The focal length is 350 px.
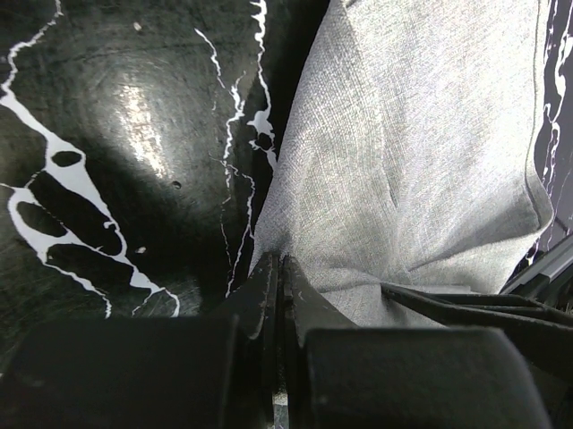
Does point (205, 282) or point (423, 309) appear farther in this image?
point (423, 309)

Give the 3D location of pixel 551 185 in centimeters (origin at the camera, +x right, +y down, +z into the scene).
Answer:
(24.3, -3.0, 31.7)

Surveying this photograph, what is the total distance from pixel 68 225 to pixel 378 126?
0.418ft

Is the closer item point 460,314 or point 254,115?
point 254,115

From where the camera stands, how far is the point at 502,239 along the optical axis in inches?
9.78

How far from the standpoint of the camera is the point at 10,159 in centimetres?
9.4

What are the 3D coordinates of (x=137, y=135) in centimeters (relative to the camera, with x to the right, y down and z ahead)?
(-4.8, -2.6, 11.0)

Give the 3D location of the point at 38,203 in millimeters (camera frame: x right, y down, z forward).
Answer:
(-72, -4, 100)

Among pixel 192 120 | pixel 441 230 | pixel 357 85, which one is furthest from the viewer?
pixel 441 230

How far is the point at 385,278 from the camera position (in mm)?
198

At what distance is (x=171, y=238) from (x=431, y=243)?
0.161m

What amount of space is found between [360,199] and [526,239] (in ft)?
0.522

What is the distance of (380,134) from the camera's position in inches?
6.35

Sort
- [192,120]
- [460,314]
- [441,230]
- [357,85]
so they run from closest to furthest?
[192,120] < [357,85] < [460,314] < [441,230]

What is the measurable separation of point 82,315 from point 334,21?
13.8 centimetres

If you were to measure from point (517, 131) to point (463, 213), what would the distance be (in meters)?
0.075

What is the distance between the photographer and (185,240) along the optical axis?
5.11 inches

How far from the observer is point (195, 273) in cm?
13.6

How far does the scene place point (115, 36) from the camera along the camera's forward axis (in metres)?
0.099

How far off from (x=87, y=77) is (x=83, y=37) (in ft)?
0.033

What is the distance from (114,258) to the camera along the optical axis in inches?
4.61

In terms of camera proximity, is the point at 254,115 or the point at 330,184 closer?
the point at 254,115

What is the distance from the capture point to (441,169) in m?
0.204
